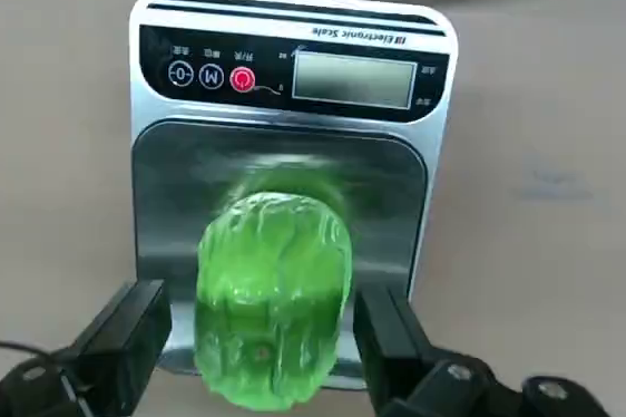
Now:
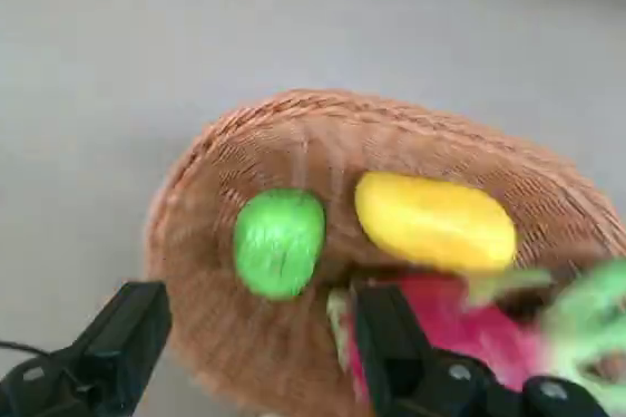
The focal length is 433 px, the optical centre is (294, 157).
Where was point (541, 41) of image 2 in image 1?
out of view
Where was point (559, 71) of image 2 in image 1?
out of view
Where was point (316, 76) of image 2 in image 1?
out of view
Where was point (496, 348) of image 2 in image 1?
out of view
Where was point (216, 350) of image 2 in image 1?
out of view
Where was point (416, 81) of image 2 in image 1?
out of view
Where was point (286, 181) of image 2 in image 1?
out of view
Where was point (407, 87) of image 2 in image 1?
out of view
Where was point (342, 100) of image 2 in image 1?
out of view
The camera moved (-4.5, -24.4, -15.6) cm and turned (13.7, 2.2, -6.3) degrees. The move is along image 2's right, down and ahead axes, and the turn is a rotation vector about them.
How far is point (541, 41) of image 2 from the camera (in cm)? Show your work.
Same point in image 1: out of view, so can't triangulate
Estimated depth ≈ 34.6 cm
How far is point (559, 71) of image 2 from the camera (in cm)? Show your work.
Same point in image 1: out of view, so can't triangulate
Estimated depth ≈ 34.7 cm
